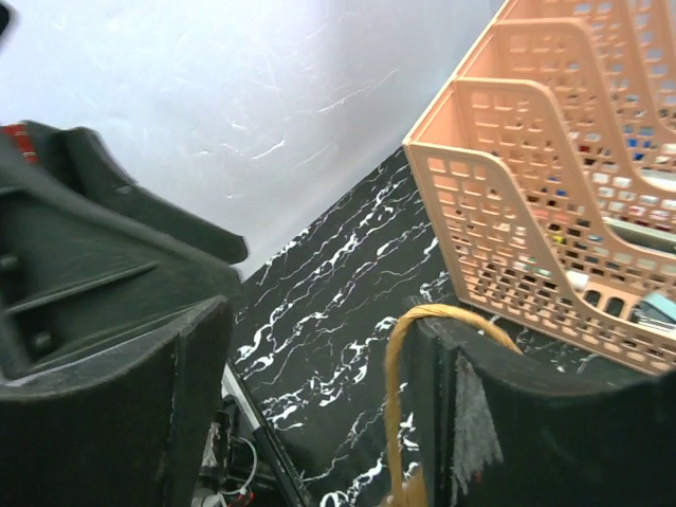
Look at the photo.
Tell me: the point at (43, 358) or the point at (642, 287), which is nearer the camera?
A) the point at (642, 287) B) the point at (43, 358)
B)
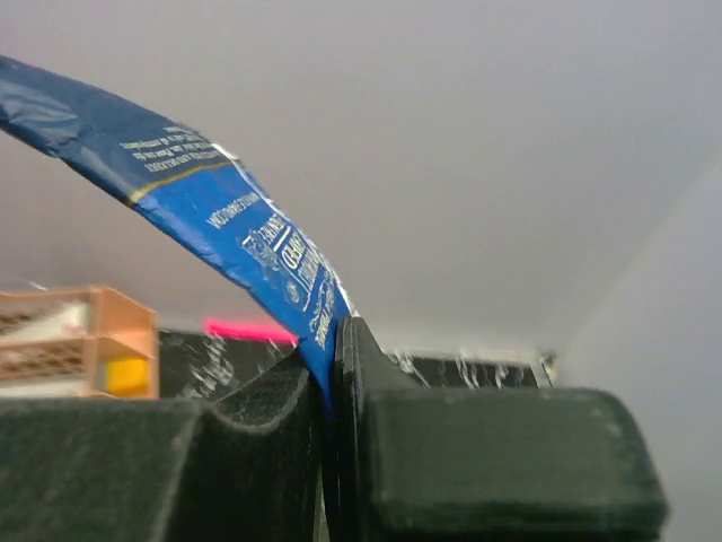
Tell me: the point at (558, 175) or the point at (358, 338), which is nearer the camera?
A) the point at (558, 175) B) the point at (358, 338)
B)
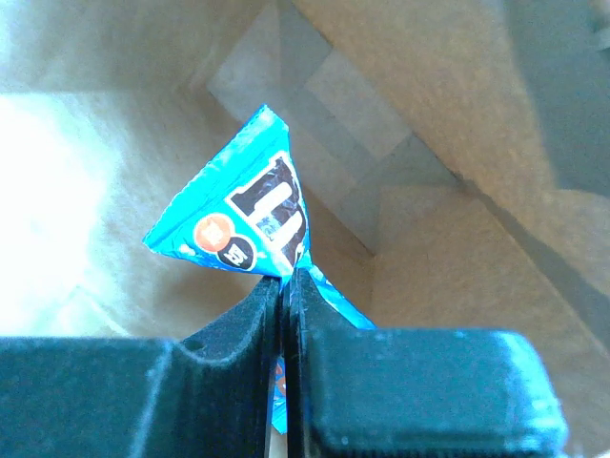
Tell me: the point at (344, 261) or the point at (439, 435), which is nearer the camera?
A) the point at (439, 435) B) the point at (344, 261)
A)
